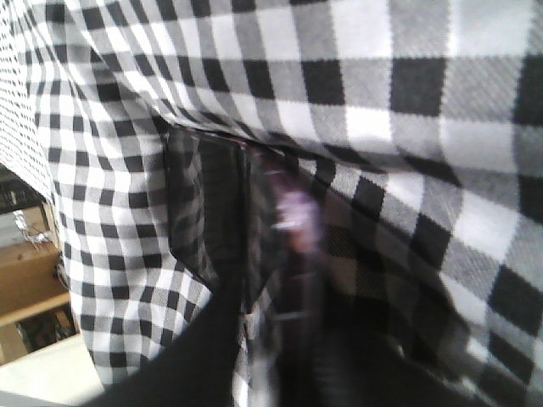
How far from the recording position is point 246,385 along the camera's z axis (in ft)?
0.581

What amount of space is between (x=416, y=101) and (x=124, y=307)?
0.200 metres

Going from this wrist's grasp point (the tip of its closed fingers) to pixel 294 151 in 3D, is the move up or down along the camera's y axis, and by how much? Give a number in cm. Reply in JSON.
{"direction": "up", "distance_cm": 4.1}

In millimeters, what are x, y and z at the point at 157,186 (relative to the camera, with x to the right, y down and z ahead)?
(-56, -2, 206)

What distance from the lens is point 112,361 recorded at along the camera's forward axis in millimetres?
232

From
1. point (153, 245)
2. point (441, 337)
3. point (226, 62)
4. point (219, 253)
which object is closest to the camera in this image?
point (441, 337)

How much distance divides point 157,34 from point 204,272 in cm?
10.4

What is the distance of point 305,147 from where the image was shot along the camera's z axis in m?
0.103

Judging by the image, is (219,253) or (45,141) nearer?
(219,253)

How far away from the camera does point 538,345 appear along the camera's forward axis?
0.224 feet

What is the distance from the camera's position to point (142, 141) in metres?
0.199

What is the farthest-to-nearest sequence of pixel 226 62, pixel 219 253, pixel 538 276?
1. pixel 219 253
2. pixel 226 62
3. pixel 538 276

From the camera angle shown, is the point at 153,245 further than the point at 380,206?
Yes

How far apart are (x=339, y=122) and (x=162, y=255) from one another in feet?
0.521

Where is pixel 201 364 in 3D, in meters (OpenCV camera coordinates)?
(-0.012, 0.030, 0.072)

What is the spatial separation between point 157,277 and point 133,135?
0.251 ft

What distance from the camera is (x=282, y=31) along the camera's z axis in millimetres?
88

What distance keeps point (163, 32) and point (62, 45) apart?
10.3 centimetres

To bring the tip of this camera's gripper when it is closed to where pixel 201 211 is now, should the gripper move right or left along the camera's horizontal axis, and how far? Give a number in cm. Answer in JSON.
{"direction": "left", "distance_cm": 2.9}

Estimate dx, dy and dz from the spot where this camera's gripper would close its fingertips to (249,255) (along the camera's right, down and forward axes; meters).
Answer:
(-0.007, -0.007, 0.023)

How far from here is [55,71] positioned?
0.735 feet

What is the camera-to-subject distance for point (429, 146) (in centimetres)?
7.2

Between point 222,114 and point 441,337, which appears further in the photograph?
point 222,114

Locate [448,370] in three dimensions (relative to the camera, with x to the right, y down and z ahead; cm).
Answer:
(3.9, 4.0, 9.2)

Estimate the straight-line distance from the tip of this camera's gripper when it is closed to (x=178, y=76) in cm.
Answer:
7.2

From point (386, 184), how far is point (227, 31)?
0.053 metres

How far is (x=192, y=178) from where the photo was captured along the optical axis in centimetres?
17.5
